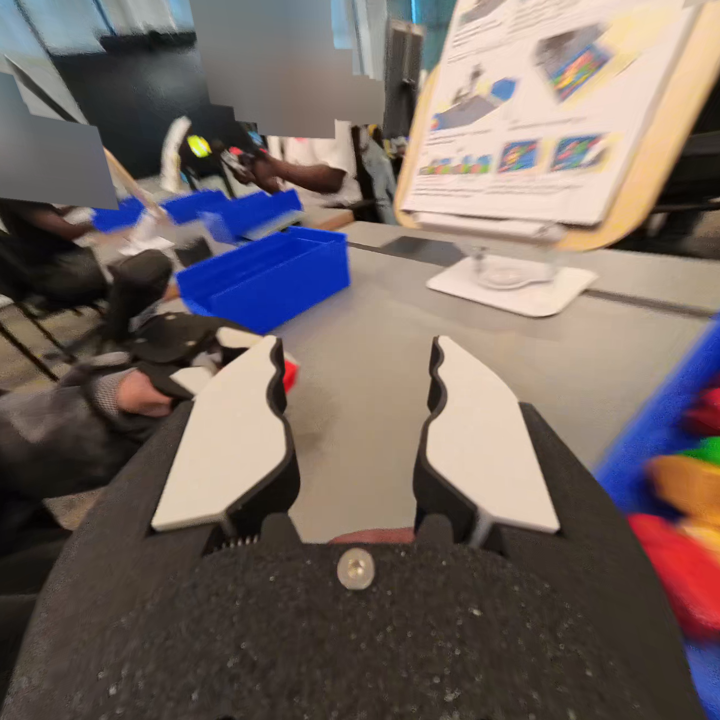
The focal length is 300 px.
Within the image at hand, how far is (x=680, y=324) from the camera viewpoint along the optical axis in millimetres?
370

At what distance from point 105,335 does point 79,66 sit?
4.069 meters

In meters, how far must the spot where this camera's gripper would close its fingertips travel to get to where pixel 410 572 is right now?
0.105

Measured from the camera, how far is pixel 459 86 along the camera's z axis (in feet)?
1.393

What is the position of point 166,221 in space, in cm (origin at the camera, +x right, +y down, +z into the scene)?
(-108.0, -77.4, 168.8)

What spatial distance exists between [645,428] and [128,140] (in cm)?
431.2

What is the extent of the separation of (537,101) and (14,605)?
0.696 m

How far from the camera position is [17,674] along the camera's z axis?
0.136 ft

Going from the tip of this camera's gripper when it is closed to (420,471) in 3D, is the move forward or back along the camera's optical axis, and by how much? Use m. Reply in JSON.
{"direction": "back", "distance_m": 0.070}

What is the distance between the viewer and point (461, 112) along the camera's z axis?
424mm

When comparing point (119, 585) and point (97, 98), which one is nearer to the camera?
point (119, 585)

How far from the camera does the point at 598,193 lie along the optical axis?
1.041ft

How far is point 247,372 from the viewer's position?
3.96 inches

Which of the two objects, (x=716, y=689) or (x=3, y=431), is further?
(x=3, y=431)

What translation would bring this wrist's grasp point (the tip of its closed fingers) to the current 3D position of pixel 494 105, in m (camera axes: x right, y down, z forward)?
(0.175, -0.319, 0.247)

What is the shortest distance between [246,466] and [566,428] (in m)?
0.319

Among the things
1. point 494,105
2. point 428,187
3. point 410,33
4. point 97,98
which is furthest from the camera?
point 97,98

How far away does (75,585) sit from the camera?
5.0 centimetres

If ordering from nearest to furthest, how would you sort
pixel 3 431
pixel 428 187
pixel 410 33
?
pixel 3 431 → pixel 428 187 → pixel 410 33

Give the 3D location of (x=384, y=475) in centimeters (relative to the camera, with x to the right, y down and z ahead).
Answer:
(2.4, 11.0, 28.8)

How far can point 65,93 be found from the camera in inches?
130.04

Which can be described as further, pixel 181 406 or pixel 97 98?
pixel 97 98

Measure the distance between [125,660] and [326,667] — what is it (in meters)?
0.027

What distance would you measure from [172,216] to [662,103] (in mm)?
1777

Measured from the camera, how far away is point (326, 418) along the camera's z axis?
1.178 feet

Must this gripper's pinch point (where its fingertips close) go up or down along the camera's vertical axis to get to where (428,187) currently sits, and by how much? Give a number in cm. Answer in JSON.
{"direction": "up", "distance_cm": 25.8}

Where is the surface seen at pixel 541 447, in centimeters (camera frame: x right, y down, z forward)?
(4.5, 2.2, 7.5)
